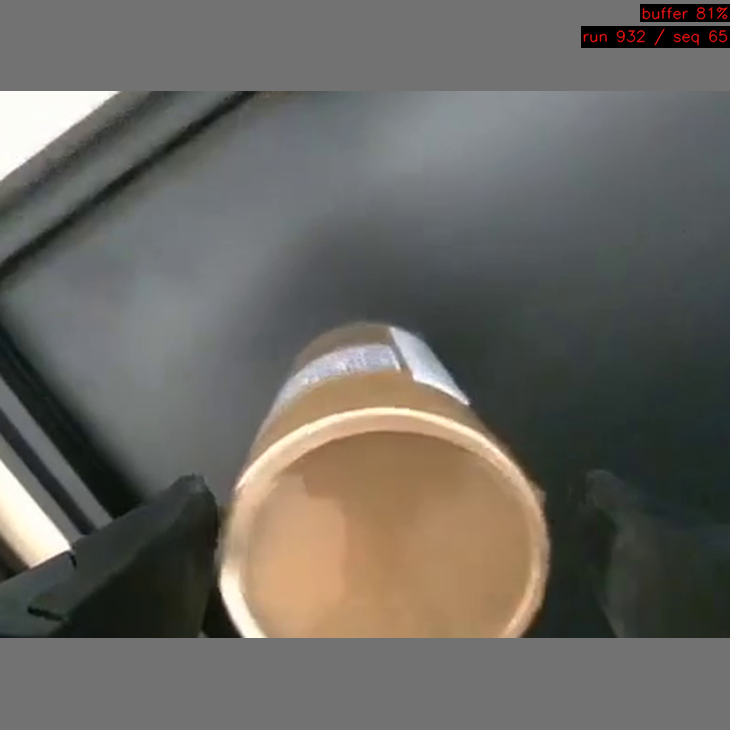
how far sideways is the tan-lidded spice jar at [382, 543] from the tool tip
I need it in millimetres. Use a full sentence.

The off-center distance of the tan-lidded spice jar at [382, 543] from the gripper centerline is 2 mm to the left.

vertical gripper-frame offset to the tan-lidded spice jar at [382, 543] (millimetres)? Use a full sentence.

The up/down move of the end effector in its own frame that lines it up with the tan-lidded spice jar at [382, 543] is 8 mm down.

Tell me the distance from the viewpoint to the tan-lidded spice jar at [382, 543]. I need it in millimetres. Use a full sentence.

Along the camera's viewing axis, the tan-lidded spice jar at [382, 543] is 112 mm out.

